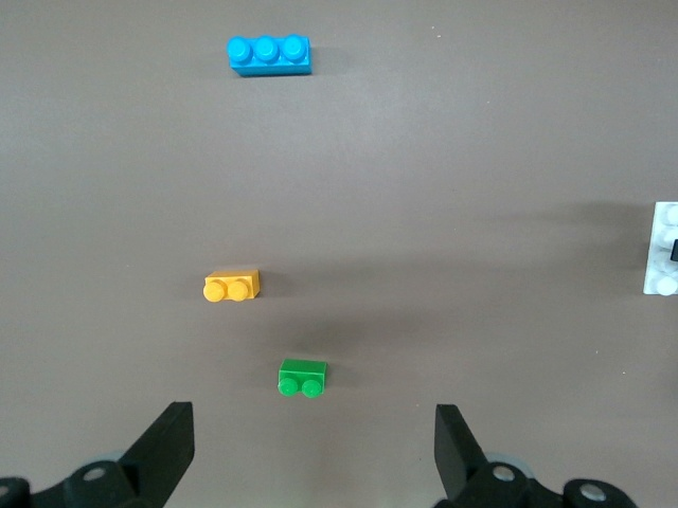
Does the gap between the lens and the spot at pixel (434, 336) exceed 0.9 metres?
no
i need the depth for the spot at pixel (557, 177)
approx. 53.6 centimetres
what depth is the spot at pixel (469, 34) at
approx. 50.4 centimetres
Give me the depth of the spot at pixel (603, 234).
approx. 55.0 centimetres
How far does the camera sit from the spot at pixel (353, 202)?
approx. 54.8 centimetres
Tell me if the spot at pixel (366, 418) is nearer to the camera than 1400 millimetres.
yes
